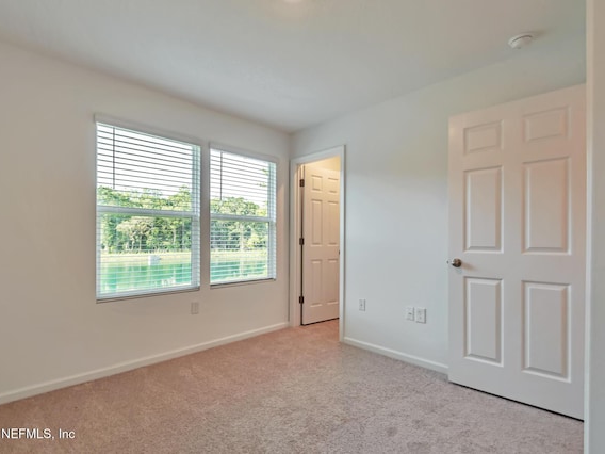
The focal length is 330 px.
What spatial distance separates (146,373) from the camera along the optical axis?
271 cm

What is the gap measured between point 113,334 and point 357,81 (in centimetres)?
288

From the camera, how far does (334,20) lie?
2.01 meters

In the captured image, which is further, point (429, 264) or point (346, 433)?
point (429, 264)

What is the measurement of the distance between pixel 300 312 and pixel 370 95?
2.58 meters

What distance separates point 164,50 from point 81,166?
1084 mm

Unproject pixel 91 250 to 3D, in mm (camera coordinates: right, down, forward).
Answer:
(-1648, 186, 2587)

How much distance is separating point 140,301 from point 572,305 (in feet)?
10.3

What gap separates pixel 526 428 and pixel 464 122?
6.66ft

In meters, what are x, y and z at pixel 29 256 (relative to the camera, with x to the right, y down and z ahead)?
(-1.90, 0.20, 2.31)

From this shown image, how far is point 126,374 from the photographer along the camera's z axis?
2.68 meters

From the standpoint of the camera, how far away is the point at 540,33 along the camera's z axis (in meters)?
2.13

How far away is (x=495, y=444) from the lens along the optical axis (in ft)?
5.87

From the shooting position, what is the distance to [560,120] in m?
2.11

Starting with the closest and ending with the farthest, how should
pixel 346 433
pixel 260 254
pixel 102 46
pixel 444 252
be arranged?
pixel 346 433 < pixel 102 46 < pixel 444 252 < pixel 260 254

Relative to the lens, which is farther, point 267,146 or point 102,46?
point 267,146

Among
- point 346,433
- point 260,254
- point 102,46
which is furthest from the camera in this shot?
point 260,254

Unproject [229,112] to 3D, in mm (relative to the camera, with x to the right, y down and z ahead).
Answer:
(-755, -1183, 3444)

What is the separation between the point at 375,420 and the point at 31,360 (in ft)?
7.73

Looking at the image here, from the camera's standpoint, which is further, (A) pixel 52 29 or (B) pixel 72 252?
(B) pixel 72 252

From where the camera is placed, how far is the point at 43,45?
2.25 meters

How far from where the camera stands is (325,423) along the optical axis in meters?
1.98

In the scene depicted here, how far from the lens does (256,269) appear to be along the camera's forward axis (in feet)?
12.5
